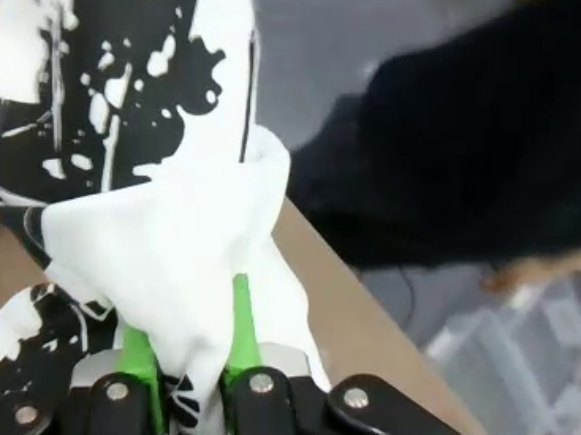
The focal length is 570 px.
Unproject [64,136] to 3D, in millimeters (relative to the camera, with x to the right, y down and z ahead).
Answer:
(-46, -16, 109)

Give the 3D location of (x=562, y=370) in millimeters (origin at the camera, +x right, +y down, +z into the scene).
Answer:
(1057, 600, 2003)

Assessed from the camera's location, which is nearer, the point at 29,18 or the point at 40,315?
the point at 29,18

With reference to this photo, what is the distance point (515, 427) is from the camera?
1.82 meters

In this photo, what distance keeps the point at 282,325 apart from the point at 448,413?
25.33 inches

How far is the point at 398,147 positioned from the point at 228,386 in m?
0.69

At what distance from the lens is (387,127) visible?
76.8 cm

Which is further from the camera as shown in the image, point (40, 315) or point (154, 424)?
point (40, 315)

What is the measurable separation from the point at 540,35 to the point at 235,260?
0.54m

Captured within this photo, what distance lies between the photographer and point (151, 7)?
10.4 cm

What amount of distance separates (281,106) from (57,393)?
1.55m

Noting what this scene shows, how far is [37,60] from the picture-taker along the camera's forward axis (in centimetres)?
11.2

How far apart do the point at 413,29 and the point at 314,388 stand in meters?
1.98

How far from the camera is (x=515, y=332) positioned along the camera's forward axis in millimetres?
1756

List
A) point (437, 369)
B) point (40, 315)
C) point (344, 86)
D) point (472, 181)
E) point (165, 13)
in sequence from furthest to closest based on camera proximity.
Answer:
point (344, 86), point (437, 369), point (472, 181), point (40, 315), point (165, 13)

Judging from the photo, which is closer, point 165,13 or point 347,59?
point 165,13

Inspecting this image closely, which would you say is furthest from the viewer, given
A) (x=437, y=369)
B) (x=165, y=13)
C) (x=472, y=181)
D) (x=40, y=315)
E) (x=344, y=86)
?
(x=344, y=86)

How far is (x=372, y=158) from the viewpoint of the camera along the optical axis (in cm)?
81.9

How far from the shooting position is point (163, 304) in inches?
4.29

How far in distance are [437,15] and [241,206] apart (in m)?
2.08

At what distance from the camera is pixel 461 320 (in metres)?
1.71

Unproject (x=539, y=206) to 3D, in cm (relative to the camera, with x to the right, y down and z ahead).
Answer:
(28.7, -0.8, 62.3)

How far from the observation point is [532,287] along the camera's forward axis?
182.5 cm
